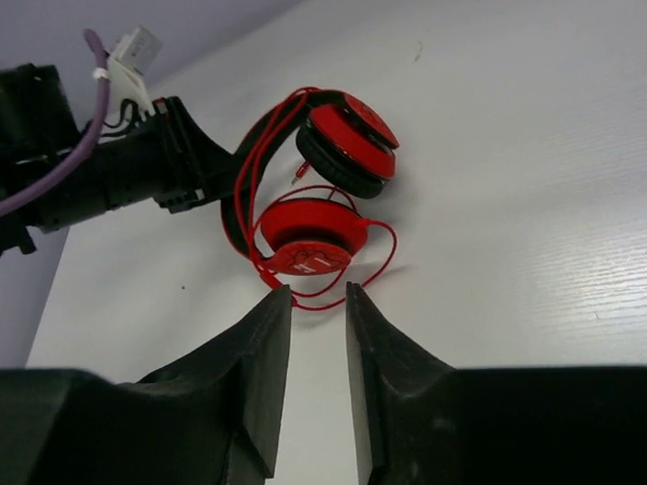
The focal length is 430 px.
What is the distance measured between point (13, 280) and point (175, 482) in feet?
2.76

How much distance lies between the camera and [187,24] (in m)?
0.67

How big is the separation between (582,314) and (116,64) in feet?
1.28

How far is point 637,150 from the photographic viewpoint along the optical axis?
29.6 centimetres

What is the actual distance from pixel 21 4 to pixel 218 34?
0.29 m

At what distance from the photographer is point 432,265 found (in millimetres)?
352

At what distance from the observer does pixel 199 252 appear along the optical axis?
0.53 m

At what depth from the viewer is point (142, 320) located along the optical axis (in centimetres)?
54.2

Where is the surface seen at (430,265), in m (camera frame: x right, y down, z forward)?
(0.088, 0.019, 0.353)

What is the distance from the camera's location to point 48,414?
0.106 ft

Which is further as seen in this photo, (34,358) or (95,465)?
(34,358)

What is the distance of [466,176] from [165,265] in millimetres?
387

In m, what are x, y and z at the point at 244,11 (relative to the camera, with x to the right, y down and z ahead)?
(-0.119, -0.349, 0.649)

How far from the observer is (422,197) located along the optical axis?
38.2 centimetres

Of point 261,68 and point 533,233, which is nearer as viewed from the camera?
point 533,233

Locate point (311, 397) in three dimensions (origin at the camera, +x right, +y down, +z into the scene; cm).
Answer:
(-1.0, 13.2, 36.9)

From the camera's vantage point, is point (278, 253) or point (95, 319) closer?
point (278, 253)

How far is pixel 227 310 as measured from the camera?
46.6 cm

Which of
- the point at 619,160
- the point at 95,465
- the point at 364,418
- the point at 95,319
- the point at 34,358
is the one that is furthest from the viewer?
the point at 34,358

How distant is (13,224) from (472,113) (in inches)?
14.65

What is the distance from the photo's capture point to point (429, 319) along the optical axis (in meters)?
0.34

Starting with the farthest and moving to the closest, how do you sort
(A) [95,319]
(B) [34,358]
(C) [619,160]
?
(B) [34,358], (A) [95,319], (C) [619,160]

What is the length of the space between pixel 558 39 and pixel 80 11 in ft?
2.19
